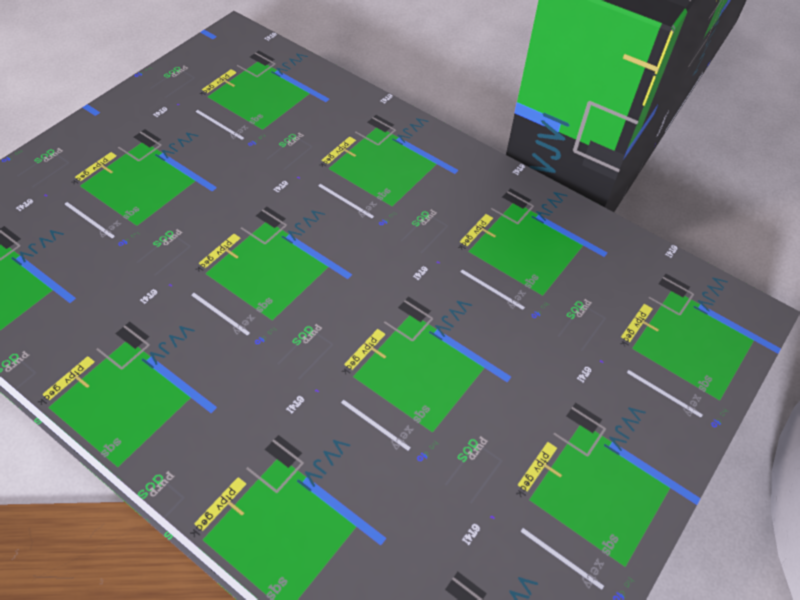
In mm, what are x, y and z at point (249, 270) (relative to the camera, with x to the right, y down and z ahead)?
(-43, -8, 214)

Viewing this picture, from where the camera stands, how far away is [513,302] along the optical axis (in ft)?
0.694

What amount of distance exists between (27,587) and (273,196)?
0.409 ft

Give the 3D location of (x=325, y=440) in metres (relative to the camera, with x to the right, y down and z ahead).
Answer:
(-0.018, 0.034, 0.185)

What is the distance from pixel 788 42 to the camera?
34.1 cm

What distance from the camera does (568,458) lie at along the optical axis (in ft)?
0.607

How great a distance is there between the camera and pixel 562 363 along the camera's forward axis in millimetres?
201

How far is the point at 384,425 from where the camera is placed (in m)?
0.188

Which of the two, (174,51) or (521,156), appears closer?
(521,156)

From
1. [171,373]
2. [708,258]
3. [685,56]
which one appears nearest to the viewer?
[171,373]

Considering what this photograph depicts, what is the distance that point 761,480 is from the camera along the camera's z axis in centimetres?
21.8

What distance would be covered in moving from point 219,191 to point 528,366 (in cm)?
10.7

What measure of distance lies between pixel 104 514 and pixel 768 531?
18.2cm

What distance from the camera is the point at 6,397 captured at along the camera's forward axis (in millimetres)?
220

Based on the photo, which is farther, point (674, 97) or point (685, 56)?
point (674, 97)

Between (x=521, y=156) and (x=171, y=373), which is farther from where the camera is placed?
(x=521, y=156)

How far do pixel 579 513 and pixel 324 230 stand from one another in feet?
0.349

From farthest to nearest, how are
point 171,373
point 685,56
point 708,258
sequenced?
point 708,258
point 685,56
point 171,373

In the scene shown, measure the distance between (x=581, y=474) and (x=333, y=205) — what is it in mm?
107

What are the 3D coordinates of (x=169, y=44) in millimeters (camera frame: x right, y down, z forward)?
(-98, -109, 322)

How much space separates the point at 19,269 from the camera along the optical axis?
0.693 ft

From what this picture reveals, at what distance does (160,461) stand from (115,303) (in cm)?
5.0

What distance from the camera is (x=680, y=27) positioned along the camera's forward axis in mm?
197
